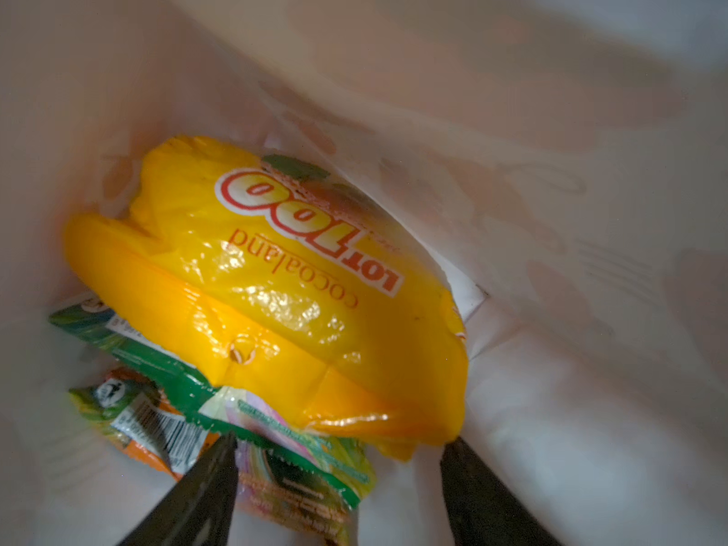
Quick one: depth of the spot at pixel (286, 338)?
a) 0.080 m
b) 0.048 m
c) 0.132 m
a) 0.080 m
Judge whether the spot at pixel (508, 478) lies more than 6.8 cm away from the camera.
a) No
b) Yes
b) Yes
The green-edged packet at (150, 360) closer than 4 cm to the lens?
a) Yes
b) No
b) No
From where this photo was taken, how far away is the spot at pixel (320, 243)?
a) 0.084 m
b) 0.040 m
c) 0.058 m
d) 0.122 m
a) 0.084 m
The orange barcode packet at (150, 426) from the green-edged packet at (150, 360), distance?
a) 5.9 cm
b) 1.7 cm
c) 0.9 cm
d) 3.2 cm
d) 3.2 cm
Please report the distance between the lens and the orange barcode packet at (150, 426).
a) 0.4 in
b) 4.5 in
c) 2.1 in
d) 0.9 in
b) 4.5 in
